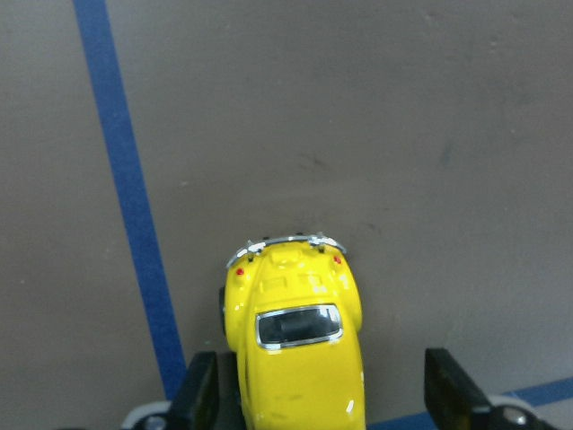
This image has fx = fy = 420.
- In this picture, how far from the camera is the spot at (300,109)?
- 14.8 cm
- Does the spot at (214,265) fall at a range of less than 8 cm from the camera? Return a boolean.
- False
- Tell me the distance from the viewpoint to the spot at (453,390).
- 11.7 cm
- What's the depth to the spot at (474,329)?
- 16.9 cm
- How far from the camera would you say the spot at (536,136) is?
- 15.8 cm
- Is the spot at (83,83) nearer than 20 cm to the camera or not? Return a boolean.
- True
